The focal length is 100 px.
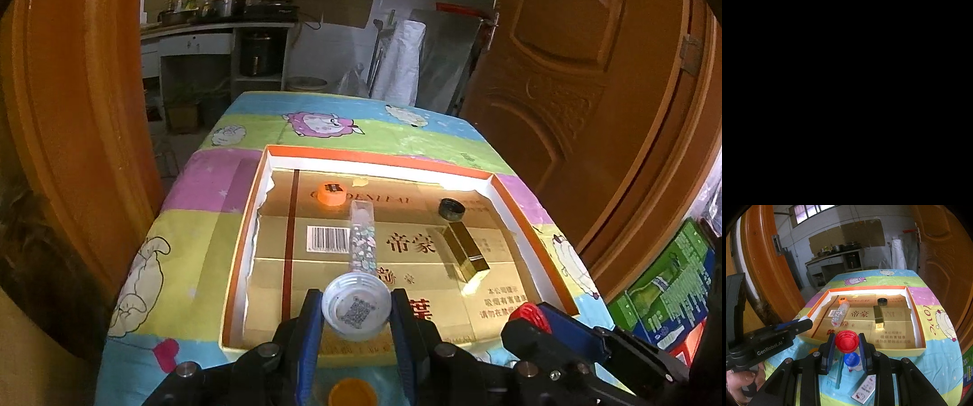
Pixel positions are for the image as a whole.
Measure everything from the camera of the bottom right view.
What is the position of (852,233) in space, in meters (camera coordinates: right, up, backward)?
(0.107, 1.695, -1.568)

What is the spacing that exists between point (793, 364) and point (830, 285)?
48.6cm

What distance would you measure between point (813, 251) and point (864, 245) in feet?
4.336

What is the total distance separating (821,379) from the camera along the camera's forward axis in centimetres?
14.8

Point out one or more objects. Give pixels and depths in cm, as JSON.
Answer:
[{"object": "red bottle cap", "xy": [846, 342], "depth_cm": 11.7}, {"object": "small white printed box", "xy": [865, 389], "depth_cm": 11.2}, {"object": "blue cap", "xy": [851, 359], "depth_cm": 15.9}]

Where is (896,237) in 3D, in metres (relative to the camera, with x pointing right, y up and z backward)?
(1.054, 1.559, -1.388)

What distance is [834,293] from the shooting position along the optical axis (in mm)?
383

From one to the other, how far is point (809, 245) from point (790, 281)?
2.420 meters

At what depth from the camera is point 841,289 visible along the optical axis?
1.191 ft

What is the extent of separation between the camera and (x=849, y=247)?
1420 mm

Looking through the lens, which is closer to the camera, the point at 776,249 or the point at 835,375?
the point at 835,375

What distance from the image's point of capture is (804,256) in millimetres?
2177

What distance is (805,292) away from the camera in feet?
7.878

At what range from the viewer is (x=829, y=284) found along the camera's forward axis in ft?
1.754

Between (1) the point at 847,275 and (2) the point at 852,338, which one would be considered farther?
(1) the point at 847,275

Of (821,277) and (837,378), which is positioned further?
(821,277)

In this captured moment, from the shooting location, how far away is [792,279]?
1.089 feet

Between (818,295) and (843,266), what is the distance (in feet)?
5.009
